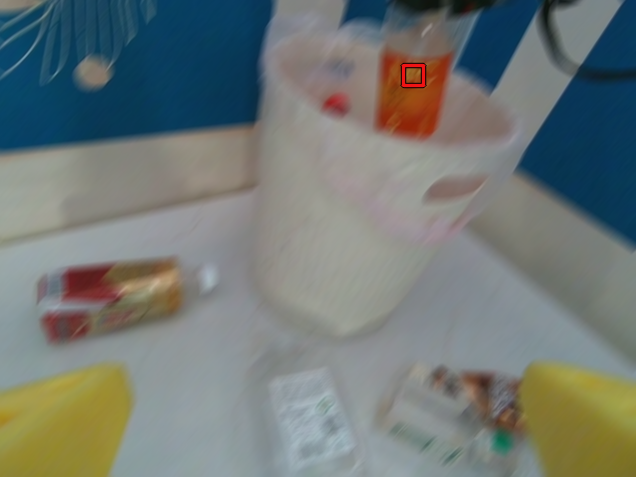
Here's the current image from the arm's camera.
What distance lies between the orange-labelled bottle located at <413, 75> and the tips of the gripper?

Roughly 10.8 inches

